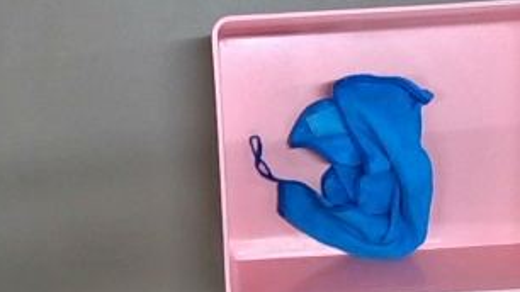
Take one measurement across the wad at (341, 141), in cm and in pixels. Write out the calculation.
Actual size ≈ 16.1 cm
Endpoints: (341, 78), (341, 250)
Size in pixels = 250 - 78 = 172 px
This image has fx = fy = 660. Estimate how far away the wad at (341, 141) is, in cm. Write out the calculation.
Depth = focal length · actual size / size in pixels = 660 · 16.1 / 172 = 61.8 cm
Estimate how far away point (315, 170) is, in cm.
63.2
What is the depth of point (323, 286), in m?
0.588
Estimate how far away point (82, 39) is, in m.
0.615
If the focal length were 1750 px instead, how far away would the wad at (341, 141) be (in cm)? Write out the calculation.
Depth = focal length · actual size / size in pixels = 1750 · 16.1 / 172 = 163.8 cm
